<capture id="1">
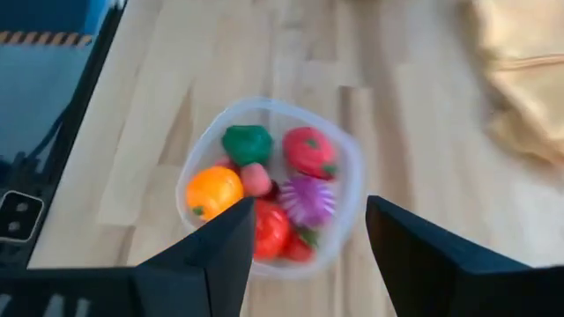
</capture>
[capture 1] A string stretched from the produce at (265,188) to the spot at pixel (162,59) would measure 23 cm.
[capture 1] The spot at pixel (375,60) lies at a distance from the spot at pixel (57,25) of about 44 cm.
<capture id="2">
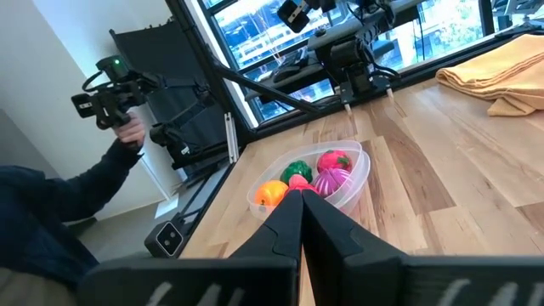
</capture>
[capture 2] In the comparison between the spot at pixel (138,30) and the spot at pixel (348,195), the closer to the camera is the spot at pixel (348,195).
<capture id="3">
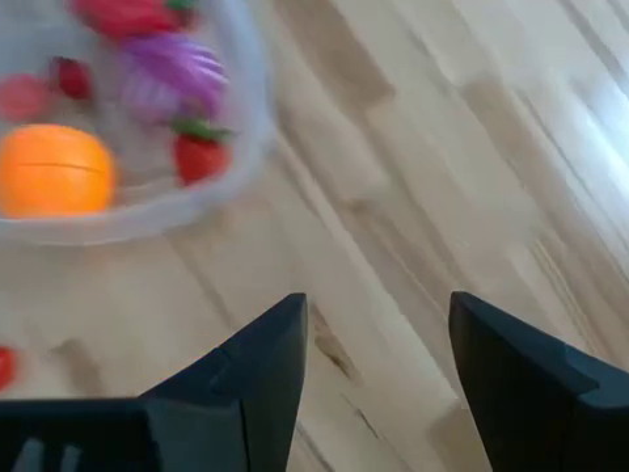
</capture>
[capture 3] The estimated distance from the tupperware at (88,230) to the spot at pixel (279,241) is 11 cm.
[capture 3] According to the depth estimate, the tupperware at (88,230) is 24 cm from the camera.
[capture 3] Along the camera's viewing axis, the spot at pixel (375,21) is 31 cm out.
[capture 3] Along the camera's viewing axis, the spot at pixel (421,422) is 26 cm out.
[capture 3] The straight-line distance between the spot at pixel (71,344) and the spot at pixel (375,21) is 29 cm.
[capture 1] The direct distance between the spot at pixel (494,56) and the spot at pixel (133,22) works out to 51 cm.
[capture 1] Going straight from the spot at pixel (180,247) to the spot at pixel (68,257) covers 30 cm.
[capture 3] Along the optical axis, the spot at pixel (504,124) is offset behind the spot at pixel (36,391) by 8 cm.
